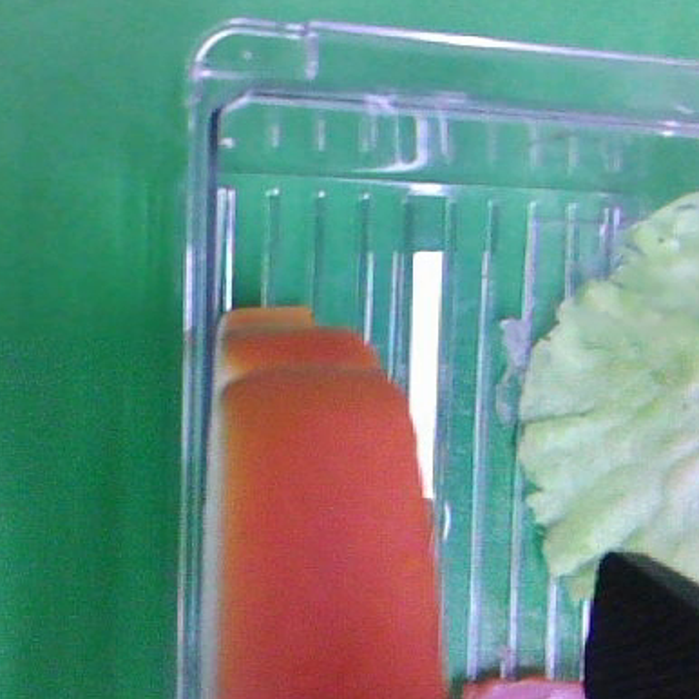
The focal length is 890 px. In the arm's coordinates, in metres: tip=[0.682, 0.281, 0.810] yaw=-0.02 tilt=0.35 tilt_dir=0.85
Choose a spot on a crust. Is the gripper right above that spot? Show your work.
Crust: at (325, 591)
Where the gripper would land: (227, 622)
Gap right in the picture: about -0.002 m
Gap up in the picture: about 0.018 m
Picture right, in the arm's axes = (cos(yaw), sin(yaw)) = (cos(-0.02), sin(-0.02)) = (1.000, -0.020)
Picture up, in the arm's axes = (-sin(yaw), cos(yaw)) = (0.020, 1.000)
Move = gap right * picture right + gap up * picture up = -0.002 * (1.000, -0.020) + 0.018 * (0.020, 1.000) = (-0.002, 0.018) m
New position = tip + move = (0.682, 0.281) + (-0.002, 0.018) = (0.680, 0.299) m
Distance to move = sqrt((-0.002)^2 + 0.018^2) = 0.018 m
Lined up (within 0.02 m)? 0.018 < 0.02, so yes
